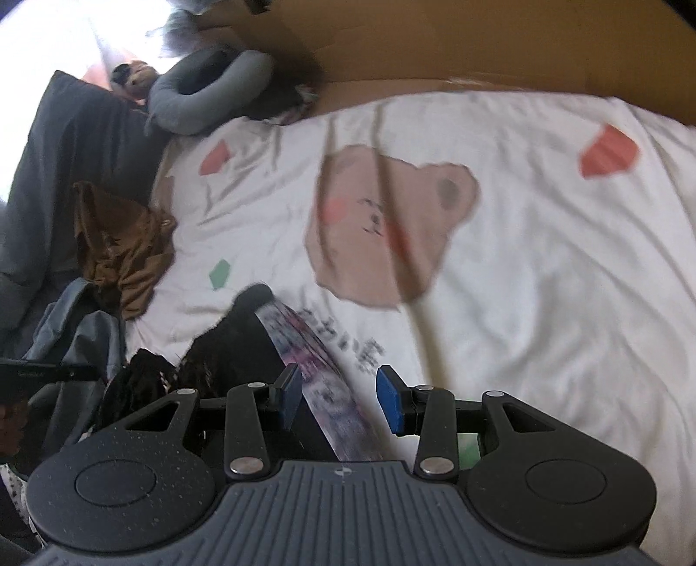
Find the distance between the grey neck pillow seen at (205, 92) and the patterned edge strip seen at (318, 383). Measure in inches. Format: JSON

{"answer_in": 22.8}

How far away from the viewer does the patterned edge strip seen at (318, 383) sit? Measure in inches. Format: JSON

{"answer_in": 9.0}

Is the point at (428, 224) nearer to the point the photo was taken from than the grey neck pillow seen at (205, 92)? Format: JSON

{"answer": true}

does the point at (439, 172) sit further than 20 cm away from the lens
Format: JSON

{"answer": true}

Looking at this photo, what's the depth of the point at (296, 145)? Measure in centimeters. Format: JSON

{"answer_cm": 44.0}

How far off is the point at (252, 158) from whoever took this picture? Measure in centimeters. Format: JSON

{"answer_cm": 47.9}

